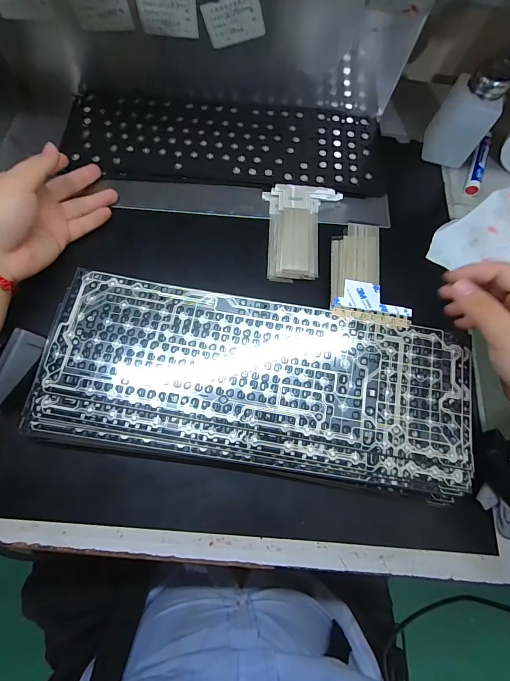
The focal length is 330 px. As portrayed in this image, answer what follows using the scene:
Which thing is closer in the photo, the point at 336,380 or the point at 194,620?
the point at 336,380

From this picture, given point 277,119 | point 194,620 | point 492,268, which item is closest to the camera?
point 492,268

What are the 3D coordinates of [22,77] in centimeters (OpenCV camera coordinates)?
(-29.8, -33.7, 42.4)

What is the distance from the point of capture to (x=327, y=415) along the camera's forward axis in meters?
0.288

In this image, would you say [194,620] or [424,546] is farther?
[194,620]

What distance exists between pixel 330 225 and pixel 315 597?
1.547ft

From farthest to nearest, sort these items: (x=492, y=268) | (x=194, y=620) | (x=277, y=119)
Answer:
(x=277, y=119) → (x=194, y=620) → (x=492, y=268)

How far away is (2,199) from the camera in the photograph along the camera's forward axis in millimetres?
283

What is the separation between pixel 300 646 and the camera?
1.112 feet

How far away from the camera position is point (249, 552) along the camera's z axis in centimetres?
28.0

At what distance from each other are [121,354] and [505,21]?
0.654 meters

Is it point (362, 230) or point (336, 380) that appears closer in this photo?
point (336, 380)

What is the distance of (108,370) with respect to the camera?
0.293 m

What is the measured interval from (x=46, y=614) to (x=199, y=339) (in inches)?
18.54

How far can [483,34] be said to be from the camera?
465mm

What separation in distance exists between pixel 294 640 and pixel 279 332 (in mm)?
319

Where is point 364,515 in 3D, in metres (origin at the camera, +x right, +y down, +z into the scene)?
(0.097, 0.154, 0.291)

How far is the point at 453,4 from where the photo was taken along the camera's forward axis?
1.470 ft

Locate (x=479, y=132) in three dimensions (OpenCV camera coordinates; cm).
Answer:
(26.2, -24.3, 38.7)

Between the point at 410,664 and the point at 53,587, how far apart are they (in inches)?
21.51

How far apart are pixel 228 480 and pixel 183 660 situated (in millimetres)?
159

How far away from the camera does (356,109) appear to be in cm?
44.2

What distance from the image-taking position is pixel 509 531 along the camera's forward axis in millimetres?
297
